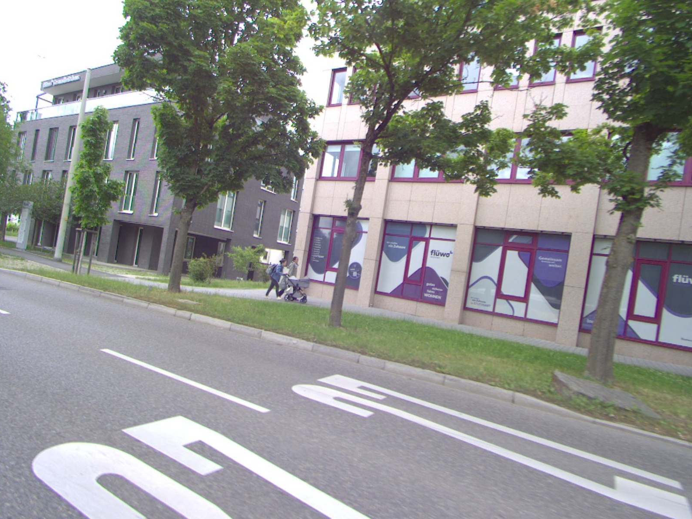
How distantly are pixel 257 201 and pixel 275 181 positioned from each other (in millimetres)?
19049

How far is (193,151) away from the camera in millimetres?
12726

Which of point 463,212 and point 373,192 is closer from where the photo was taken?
point 463,212

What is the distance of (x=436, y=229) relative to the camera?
55.6 feet

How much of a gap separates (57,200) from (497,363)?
29.7 m

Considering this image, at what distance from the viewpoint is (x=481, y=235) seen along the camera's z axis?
16.0 metres

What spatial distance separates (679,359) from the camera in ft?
41.6

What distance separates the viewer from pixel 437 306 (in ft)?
54.3

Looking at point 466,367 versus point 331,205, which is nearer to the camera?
point 466,367

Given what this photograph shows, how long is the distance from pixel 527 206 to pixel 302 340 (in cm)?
1043

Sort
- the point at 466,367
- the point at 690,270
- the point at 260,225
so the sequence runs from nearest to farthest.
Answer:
the point at 466,367 < the point at 690,270 < the point at 260,225

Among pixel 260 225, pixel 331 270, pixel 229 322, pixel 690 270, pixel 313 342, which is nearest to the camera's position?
pixel 313 342

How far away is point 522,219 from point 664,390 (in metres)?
8.14

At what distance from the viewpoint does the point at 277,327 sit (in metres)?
8.87

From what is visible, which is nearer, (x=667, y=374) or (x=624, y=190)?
(x=624, y=190)

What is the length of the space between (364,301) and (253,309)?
24.6ft

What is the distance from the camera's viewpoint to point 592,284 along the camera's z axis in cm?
1399

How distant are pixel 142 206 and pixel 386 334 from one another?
22506 mm

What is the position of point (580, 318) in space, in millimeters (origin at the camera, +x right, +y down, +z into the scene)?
(7382, 1805, 13737)

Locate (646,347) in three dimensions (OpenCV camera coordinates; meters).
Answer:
(8.99, 2.55, 13.11)

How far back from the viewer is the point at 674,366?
38.6 feet

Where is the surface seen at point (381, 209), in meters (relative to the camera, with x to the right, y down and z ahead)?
(1.45, -1.96, 17.80)

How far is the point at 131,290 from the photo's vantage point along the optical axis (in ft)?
38.8
